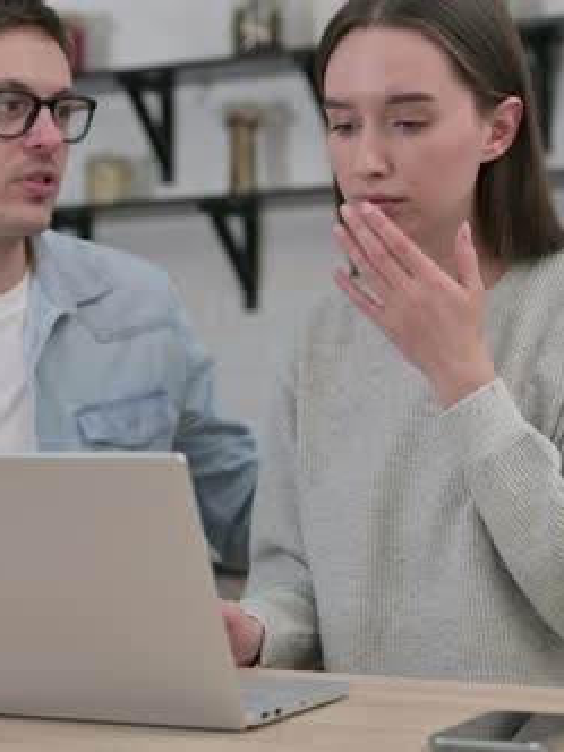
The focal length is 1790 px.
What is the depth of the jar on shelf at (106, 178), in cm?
363.3
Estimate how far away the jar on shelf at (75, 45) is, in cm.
369.3
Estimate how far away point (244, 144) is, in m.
3.48
